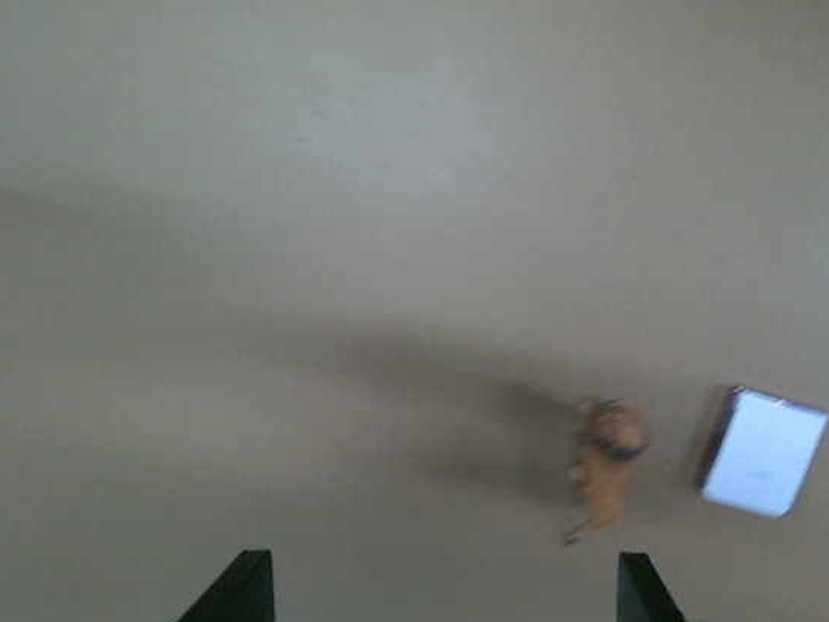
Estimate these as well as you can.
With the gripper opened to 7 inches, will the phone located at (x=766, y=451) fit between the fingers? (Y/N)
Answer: Y.
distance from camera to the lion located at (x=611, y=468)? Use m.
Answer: 0.396 meters.
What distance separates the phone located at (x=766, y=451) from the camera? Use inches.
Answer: 17.3 inches.
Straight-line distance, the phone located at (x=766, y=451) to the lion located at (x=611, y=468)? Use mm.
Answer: 133 millimeters.
